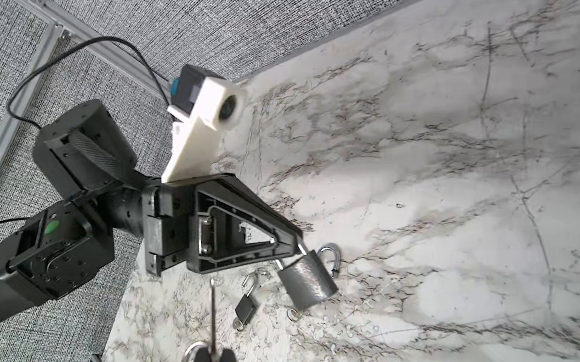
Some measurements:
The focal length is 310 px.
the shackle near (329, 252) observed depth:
16.2 in
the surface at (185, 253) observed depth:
8.9 in
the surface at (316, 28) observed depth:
24.1 in
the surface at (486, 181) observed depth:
13.4 in
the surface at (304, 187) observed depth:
18.9 in
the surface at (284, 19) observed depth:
24.1 in
